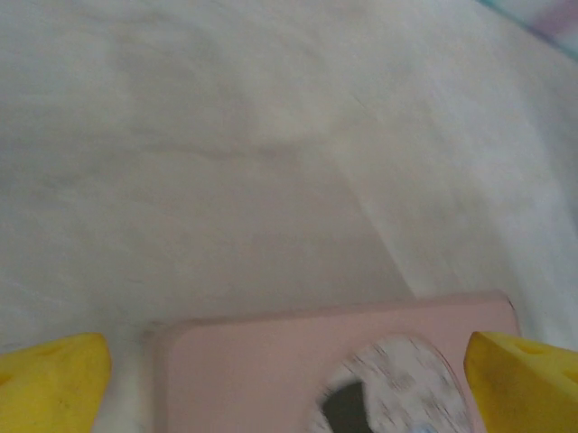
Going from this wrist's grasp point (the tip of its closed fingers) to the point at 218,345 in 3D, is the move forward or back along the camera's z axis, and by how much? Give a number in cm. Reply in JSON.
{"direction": "forward", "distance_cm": 6.0}

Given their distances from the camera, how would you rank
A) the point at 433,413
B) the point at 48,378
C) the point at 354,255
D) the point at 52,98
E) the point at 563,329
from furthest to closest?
the point at 563,329
the point at 354,255
the point at 52,98
the point at 433,413
the point at 48,378

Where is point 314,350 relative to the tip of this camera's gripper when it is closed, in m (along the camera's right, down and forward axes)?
(0.014, 0.030, 0.080)

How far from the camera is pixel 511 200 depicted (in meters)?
0.434

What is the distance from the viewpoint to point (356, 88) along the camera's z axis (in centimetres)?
35.9

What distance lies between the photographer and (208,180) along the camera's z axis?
0.262m

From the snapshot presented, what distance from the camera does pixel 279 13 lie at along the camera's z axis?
1.106ft

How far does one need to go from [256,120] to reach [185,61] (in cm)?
7.1

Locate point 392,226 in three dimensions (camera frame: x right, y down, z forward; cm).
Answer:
(10.2, 0.9, 33.3)

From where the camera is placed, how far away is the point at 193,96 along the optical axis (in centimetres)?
27.4

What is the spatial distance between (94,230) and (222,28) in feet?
0.659

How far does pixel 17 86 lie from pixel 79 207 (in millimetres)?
87

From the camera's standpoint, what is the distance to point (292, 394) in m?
0.162

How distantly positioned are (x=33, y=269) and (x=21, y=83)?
0.119 metres

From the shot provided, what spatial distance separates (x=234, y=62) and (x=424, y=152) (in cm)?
21.8

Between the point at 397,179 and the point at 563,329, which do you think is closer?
the point at 397,179

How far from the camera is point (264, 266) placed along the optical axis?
0.265 m

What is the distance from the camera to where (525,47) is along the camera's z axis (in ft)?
1.833

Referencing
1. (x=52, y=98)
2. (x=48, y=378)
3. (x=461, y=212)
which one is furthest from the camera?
(x=461, y=212)

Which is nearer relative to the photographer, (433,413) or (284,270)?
(433,413)

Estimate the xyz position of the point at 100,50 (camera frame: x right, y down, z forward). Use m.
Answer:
(-0.131, -0.119, 0.250)

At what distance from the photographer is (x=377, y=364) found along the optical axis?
0.614 ft

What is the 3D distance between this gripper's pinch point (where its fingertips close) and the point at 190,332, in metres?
0.071

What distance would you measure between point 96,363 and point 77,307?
0.140m

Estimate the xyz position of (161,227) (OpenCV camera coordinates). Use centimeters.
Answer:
(-8.3, 0.7, 23.9)

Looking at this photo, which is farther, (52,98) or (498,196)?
(498,196)

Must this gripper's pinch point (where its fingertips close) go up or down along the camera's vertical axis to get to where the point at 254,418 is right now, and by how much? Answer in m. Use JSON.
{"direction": "down", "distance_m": 0.051}
